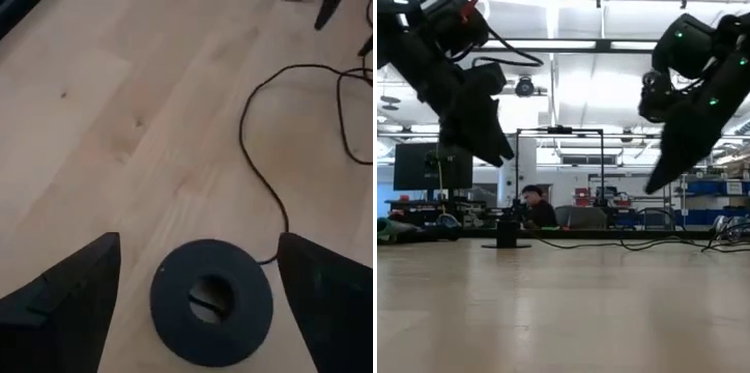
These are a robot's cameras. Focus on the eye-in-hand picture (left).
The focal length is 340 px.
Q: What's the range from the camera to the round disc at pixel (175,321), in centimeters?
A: The distance between the lens and the round disc at pixel (175,321) is 18.3 cm.
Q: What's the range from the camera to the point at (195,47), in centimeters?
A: The camera sees the point at (195,47) at a depth of 31.5 cm.
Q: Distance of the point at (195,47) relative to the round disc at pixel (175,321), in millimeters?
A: The straight-line distance between the round disc at pixel (175,321) and the point at (195,47) is 243 mm.
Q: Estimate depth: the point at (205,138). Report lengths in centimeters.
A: From where the picture was taken, the point at (205,138) is about 27.3 cm away.
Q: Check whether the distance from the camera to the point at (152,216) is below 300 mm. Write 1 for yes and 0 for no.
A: 1
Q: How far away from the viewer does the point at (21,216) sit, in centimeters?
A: In this image, the depth of the point at (21,216) is roughly 23.2 cm.
